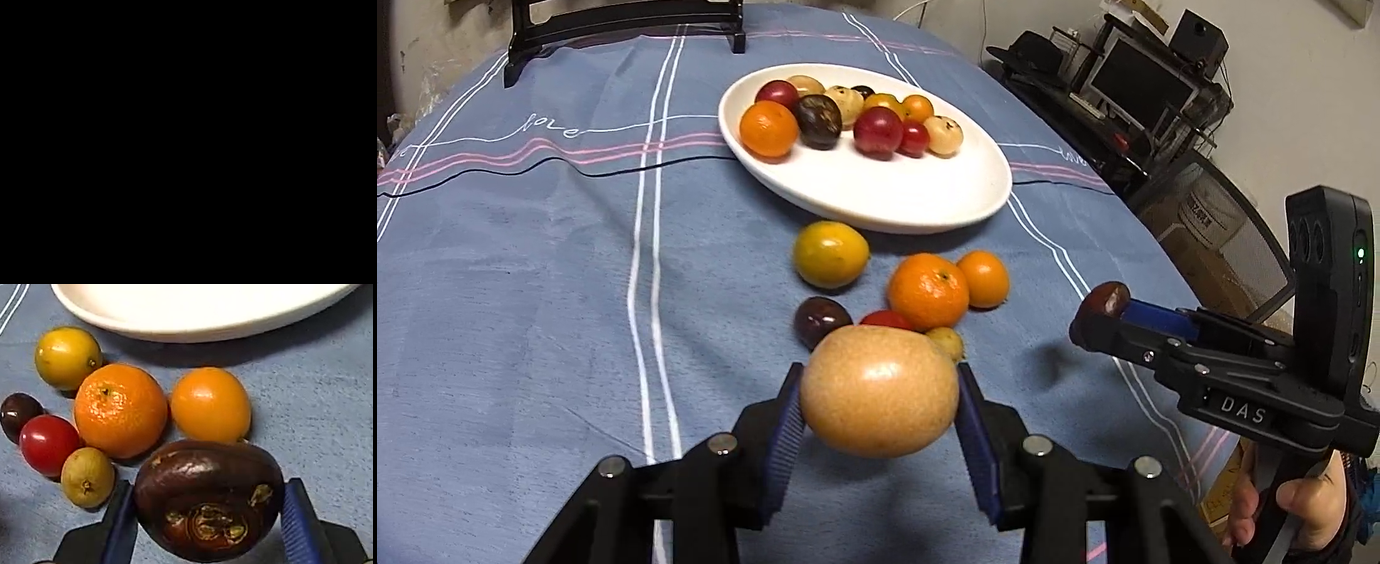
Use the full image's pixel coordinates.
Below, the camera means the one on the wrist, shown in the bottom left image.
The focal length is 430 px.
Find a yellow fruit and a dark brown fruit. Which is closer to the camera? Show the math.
Yellow fruit: pixel (68, 358), depth ≈ 23.0 cm
Dark brown fruit: pixel (210, 499), depth ≈ 10.8 cm
Comparison: 10.8 < 23.0
Closer to the camera: dark brown fruit
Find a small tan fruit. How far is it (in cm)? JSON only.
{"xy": [88, 477], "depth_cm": 18.7}
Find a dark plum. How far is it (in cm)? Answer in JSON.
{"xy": [19, 414], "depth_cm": 21.6}
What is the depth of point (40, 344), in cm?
23.7
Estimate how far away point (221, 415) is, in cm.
18.8
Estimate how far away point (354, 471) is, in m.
0.179
